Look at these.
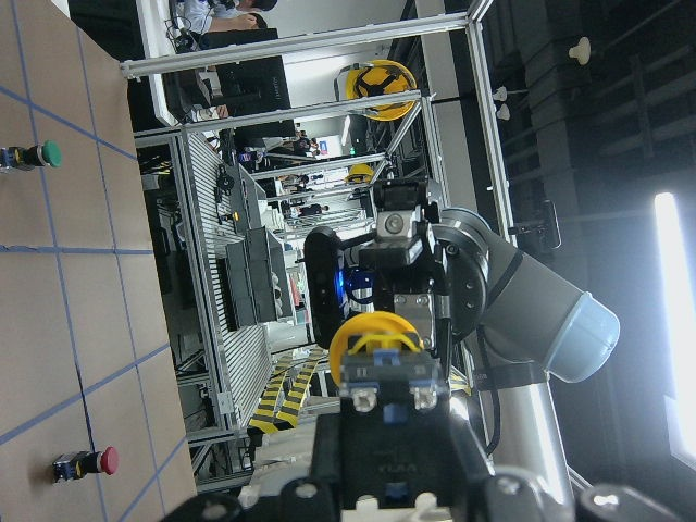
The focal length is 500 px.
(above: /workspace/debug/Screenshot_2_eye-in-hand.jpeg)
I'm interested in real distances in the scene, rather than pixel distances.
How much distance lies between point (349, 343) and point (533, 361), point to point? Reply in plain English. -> I'd say 360 millimetres.
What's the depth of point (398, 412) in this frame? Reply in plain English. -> About 144 millimetres from the camera.
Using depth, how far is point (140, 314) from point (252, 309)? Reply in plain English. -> Roughly 987 millimetres in a straight line.
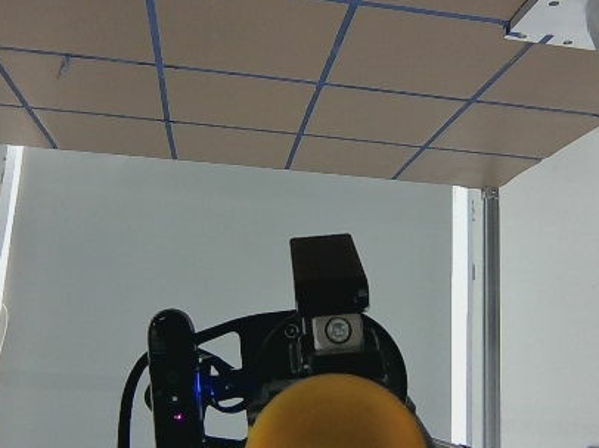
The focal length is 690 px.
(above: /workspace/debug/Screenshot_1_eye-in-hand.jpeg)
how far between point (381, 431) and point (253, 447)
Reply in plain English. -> roughly 31 millimetres
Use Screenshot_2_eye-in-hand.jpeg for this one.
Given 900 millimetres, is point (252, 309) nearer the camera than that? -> no
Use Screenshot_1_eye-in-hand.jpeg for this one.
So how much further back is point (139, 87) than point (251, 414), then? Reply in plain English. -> Around 764 millimetres deeper.
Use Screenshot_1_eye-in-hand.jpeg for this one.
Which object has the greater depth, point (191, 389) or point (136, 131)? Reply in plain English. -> It's point (136, 131).
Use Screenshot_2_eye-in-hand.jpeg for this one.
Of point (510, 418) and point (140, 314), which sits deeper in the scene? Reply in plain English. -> Point (140, 314) is more distant.
